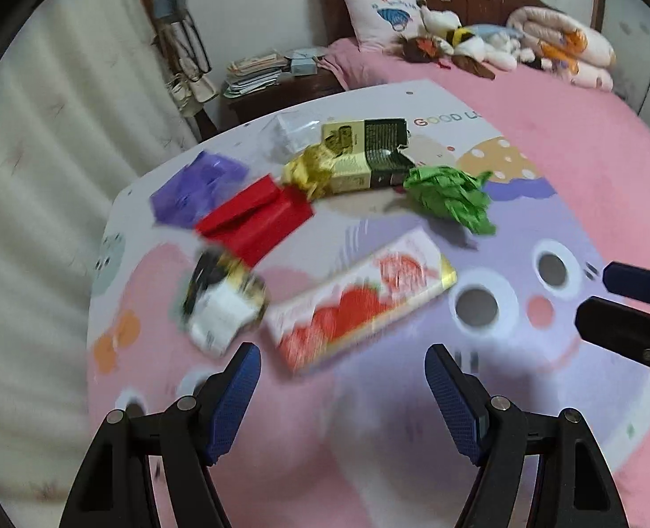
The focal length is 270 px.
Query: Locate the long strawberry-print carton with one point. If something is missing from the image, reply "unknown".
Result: [362, 306]
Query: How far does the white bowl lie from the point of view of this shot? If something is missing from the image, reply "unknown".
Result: unknown
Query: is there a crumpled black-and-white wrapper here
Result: Yes.
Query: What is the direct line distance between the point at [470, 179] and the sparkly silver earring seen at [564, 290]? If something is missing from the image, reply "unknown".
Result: unknown
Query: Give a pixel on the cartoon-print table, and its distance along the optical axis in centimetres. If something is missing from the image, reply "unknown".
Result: [419, 419], 16.6 centimetres
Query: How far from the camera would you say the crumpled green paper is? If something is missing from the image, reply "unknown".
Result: 22.4 centimetres.
